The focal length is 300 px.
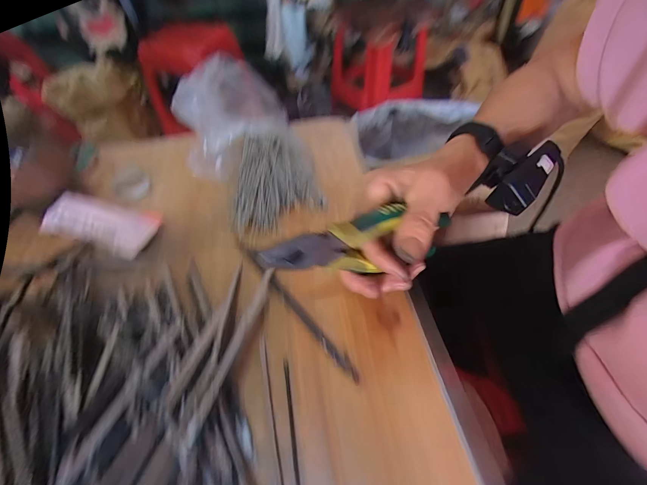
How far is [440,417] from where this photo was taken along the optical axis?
21.0 centimetres

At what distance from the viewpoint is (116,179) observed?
395mm

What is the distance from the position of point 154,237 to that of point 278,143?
175 millimetres

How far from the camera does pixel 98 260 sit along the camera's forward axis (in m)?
0.31

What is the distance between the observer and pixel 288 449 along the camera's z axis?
211 millimetres

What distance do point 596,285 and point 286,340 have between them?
0.920ft

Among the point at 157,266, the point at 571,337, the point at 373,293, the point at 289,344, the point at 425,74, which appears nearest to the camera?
the point at 373,293

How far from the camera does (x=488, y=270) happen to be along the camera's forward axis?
0.39 metres

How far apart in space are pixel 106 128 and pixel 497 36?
216.8cm

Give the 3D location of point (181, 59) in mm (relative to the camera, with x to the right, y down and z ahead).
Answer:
(-585, -753, 1216)

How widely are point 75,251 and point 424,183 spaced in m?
0.36

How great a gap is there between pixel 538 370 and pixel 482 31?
6.863 ft

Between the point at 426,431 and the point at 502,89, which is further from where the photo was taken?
the point at 502,89

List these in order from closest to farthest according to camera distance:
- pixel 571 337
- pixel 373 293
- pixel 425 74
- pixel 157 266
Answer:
pixel 373 293 < pixel 157 266 < pixel 571 337 < pixel 425 74

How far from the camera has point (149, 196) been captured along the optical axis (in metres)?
0.36

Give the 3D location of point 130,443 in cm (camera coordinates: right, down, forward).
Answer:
(-11.6, 12.1, 17.8)

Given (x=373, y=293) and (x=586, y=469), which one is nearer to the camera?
(x=373, y=293)

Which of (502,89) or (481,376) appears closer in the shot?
(502,89)

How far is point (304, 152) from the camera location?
37.8cm

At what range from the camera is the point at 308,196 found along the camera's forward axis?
35.5 cm

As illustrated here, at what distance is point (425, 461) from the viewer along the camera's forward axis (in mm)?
198

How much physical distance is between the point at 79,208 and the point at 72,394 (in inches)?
8.58

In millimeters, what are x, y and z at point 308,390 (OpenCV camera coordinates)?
(-12, 115, 230)
